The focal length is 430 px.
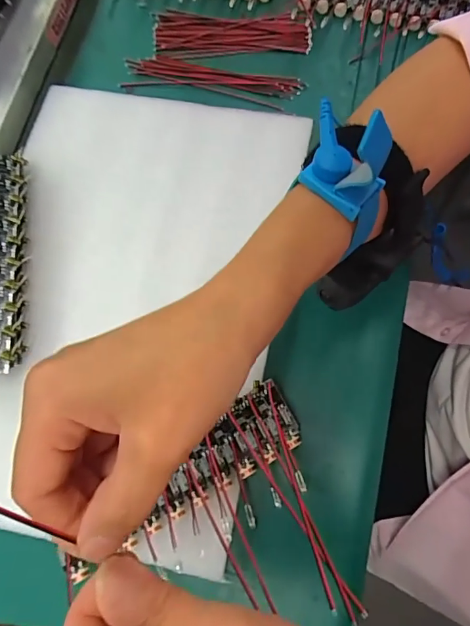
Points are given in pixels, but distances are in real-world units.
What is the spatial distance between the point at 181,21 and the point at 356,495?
399mm

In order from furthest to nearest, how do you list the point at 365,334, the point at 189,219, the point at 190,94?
the point at 190,94 > the point at 189,219 > the point at 365,334

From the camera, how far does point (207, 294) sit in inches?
6.19

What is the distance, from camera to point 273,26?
0.347 metres

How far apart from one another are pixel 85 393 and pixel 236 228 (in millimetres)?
200

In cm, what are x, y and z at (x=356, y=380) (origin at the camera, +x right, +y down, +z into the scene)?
(8.3, 4.5, 28.5)

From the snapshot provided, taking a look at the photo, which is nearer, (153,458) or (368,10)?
(153,458)

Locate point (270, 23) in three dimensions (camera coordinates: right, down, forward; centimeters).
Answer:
(3.1, -24.6, 34.7)

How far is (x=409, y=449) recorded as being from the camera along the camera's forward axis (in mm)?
413

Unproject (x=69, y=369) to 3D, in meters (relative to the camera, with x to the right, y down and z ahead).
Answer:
(-0.050, 0.017, 0.141)

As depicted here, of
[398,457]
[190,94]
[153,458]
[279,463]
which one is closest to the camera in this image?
[153,458]

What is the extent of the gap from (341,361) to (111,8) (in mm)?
368

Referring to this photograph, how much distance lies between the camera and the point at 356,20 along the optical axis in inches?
13.27

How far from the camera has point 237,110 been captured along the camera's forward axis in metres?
0.328

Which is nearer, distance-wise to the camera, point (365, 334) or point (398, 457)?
point (365, 334)

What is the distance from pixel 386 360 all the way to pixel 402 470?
0.614 ft

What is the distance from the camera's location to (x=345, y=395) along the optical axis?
28.5 centimetres

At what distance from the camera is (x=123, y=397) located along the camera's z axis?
138mm

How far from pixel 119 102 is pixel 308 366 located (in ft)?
0.846

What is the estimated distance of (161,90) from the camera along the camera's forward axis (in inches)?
13.96

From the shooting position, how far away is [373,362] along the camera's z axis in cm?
28.5

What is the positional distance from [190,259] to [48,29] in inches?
9.59

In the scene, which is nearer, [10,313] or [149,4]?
[10,313]
